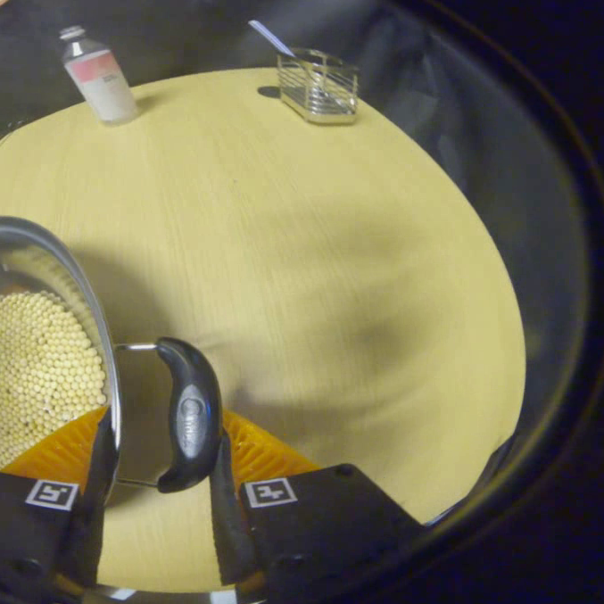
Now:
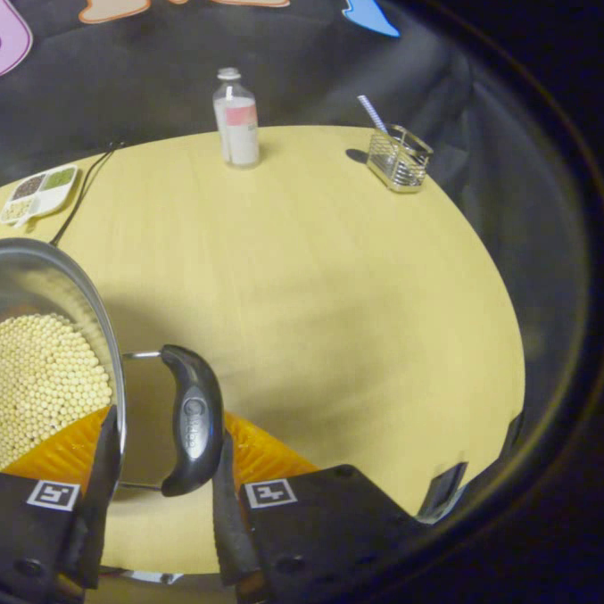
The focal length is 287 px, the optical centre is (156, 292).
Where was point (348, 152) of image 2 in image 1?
[260, 89]
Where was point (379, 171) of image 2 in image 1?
[294, 103]
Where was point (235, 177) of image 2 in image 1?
[104, 137]
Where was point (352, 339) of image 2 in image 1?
[190, 331]
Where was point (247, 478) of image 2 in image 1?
on the gripper
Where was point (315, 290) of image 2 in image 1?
[147, 261]
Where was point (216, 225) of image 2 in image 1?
[62, 194]
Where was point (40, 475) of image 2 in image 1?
on the gripper
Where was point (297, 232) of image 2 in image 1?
[148, 188]
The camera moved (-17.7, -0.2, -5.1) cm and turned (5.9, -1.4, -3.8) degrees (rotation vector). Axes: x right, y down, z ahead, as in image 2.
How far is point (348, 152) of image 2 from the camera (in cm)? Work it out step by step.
Same point in image 1: (260, 89)
Lens distortion: too large to triangulate
Depth ≈ 39.8 cm
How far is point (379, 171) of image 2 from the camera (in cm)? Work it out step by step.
Same point in image 1: (294, 103)
Lens distortion: too large to triangulate
Depth ≈ 32.8 cm
